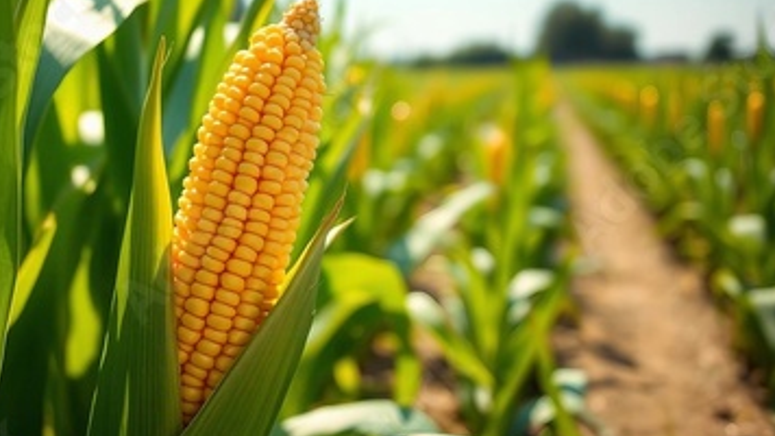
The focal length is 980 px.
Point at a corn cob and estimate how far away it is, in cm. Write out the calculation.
Pixel: (242, 199)
Endpoints: (186, 421), (299, 3)
Span in pixels = √((299 − 186)² + (421 − 3)²) = 433 px
True span ≈ 17.5 cm
Depth = focal length × true span ÷ span in pixels = 980 × 17.5 ÷ 433 = 39.6 cm
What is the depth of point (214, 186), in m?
0.395
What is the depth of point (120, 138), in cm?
49.9
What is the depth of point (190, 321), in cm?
40.4
